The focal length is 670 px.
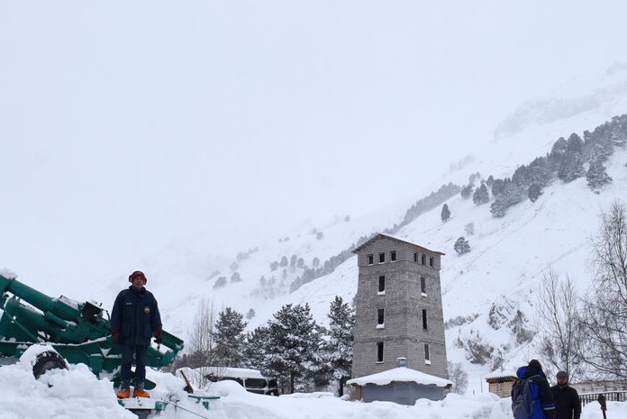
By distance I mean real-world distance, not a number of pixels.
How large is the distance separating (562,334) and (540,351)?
18.1ft

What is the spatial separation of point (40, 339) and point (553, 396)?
990 cm

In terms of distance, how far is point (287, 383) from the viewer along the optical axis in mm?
47697

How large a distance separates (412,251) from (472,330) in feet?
115

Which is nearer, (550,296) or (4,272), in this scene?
(4,272)

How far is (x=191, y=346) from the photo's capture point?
6439cm

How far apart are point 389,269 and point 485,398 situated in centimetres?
2485

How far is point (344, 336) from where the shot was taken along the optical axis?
51.5 metres

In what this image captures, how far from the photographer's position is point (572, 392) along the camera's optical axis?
11725 millimetres

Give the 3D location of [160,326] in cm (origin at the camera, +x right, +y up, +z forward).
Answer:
(-261, -204, 1138)

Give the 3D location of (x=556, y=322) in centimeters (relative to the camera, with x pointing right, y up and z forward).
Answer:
(1213, -566, 3253)

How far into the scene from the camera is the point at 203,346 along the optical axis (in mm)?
56750

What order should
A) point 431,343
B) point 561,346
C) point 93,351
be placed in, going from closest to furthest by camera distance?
1. point 93,351
2. point 561,346
3. point 431,343

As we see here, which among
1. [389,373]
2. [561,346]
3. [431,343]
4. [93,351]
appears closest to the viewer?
[93,351]

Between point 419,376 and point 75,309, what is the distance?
28065mm

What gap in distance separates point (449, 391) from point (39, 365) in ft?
134

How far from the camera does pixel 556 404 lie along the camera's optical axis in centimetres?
1161

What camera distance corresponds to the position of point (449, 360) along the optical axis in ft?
241

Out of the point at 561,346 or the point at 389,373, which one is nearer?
the point at 561,346

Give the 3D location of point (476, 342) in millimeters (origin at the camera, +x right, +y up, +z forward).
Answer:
(18188, -14976, 72776)

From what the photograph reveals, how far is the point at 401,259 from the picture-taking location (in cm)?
4643

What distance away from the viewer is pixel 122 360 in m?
11.0

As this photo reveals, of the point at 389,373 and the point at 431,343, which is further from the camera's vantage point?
the point at 431,343
